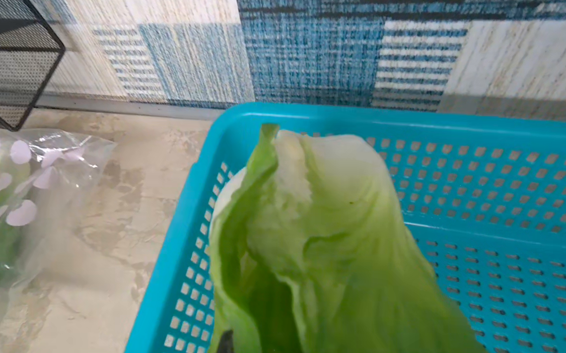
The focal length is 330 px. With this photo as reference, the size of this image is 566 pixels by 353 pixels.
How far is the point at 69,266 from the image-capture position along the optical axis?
0.341m

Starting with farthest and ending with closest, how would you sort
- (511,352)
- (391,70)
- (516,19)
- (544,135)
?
(391,70) → (516,19) → (511,352) → (544,135)

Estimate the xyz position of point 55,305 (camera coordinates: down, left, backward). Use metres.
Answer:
(0.126, 0.238, -0.321)

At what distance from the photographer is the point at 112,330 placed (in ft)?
1.003

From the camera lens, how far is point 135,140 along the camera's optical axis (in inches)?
16.44

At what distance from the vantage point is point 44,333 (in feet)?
1.011

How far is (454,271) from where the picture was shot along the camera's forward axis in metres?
0.311

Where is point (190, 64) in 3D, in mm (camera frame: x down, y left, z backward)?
(-131, 118, -402)

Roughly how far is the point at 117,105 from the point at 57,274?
233mm

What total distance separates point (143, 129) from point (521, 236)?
0.418 m

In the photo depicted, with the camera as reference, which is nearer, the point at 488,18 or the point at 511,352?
the point at 511,352

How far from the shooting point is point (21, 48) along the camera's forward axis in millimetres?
392

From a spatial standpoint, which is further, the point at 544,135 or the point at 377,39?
the point at 377,39

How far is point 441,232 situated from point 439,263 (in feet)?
0.092

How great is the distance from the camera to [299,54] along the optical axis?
36.6cm

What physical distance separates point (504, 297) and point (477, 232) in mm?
53

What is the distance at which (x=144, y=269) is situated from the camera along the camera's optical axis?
0.334 m

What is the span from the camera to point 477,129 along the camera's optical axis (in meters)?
0.254

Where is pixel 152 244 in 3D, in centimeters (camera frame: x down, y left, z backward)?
(6.9, 14.3, -34.6)

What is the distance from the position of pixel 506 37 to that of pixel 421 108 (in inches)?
3.94

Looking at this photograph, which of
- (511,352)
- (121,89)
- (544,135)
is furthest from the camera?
(121,89)

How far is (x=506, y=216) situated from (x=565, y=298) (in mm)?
68
